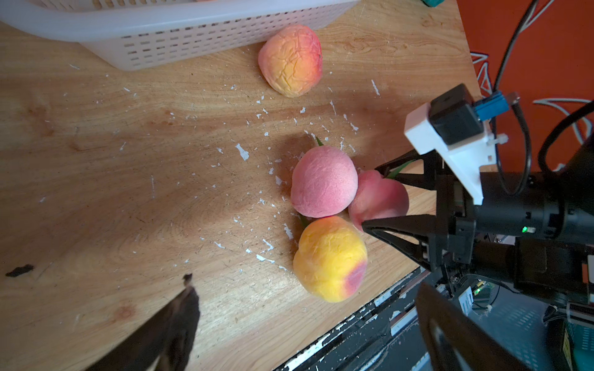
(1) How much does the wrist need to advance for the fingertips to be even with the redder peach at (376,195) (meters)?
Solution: 0.145
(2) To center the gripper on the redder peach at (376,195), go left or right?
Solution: right
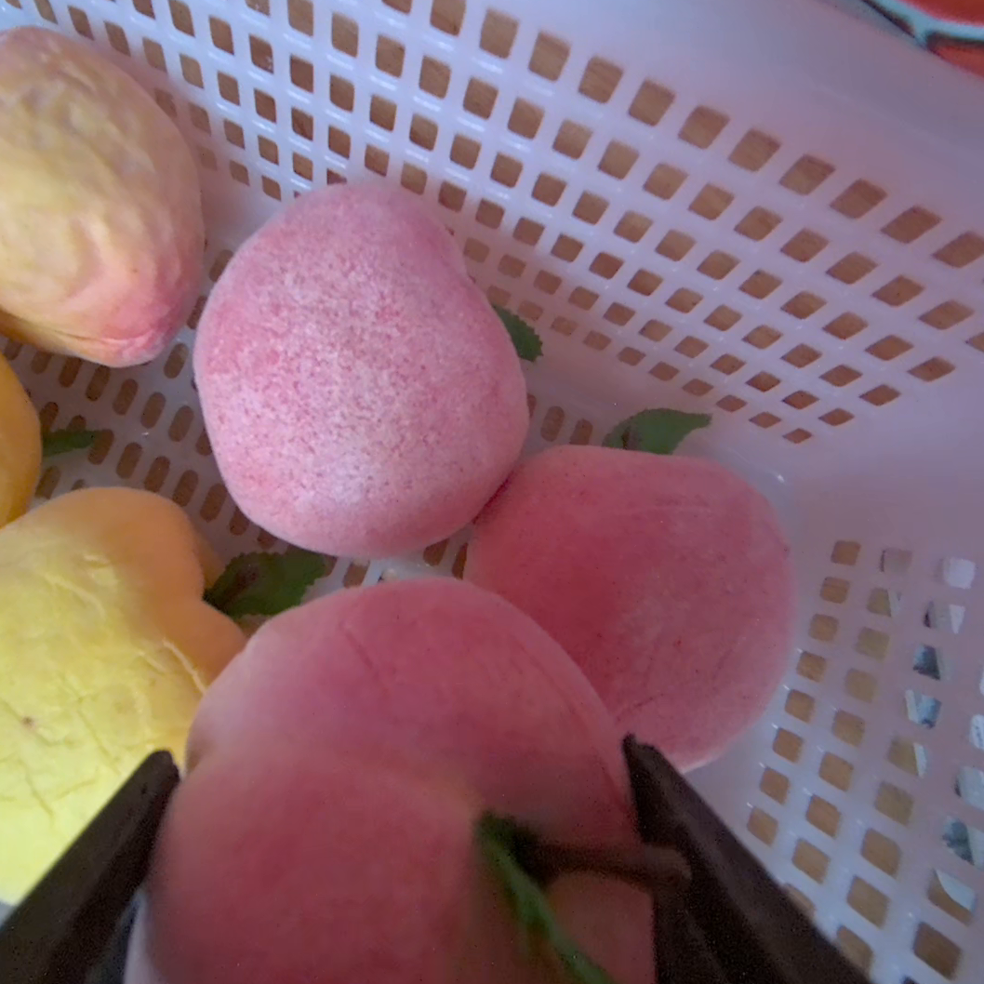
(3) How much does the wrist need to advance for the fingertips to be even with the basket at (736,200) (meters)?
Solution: 0.071
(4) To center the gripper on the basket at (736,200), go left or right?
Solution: right
